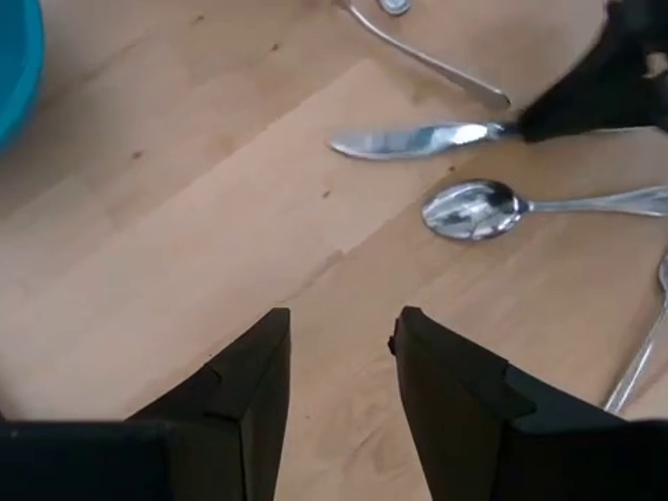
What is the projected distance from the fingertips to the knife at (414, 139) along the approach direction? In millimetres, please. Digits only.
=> 205
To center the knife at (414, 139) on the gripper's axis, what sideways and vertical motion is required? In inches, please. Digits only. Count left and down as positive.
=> -2.4, -1.0
